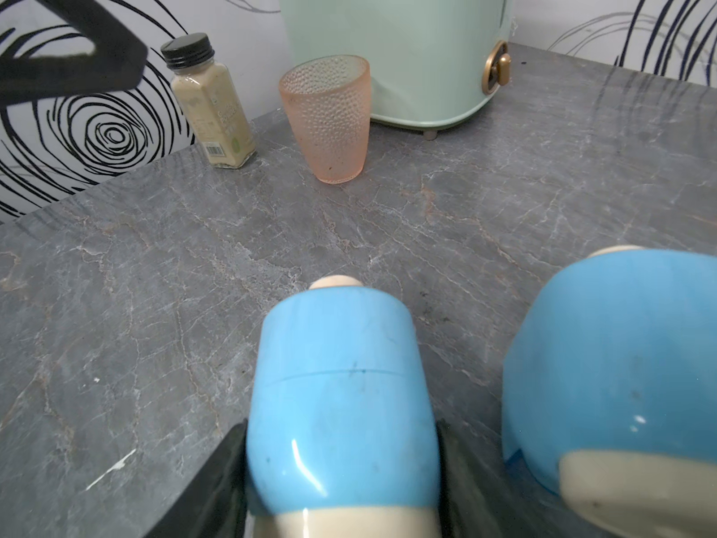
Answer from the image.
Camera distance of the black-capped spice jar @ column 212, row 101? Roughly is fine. Around 28 cm
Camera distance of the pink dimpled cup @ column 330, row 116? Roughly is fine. Around 23 cm
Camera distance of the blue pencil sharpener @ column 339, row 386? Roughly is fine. Around 8 cm
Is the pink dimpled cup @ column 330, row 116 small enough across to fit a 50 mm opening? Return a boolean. False
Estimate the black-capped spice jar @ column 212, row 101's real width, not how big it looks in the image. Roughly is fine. Around 5 cm
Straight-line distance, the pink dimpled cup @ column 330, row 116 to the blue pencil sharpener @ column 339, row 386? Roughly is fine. Around 20 cm
